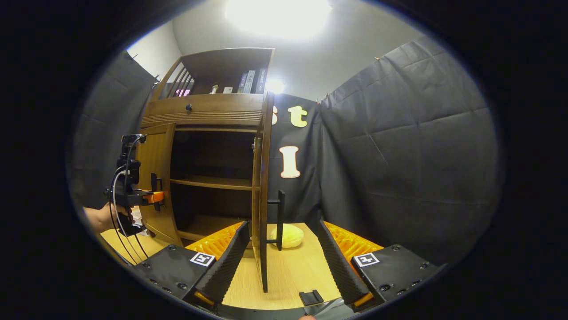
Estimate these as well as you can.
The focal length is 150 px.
### The spot at (349, 90) from the spot at (289, 74), distance in centimeters? Digits only.
96.8

### The spot at (385, 71) from the spot at (345, 155), distance in centimeters? Digits only.
77.7

### The spot at (290, 80) from the spot at (392, 95), distance in centimeters? Digits only.
133.7

### The spot at (345, 155) further away than the spot at (293, 263)?
yes

### Tell me the distance between the camera and the spot at (385, 71). [centimeters] Digits only.
57.5

### Could you figure out which of the spot at (289, 74) and the spot at (392, 95) is farther away?
spot at (289, 74)

### How far is the spot at (349, 90) from me, looking through this camera in centimeters? Digits only.
95.8

### How far is the spot at (290, 80) from where the picture was taken in centimeters? Digits only.
153.7

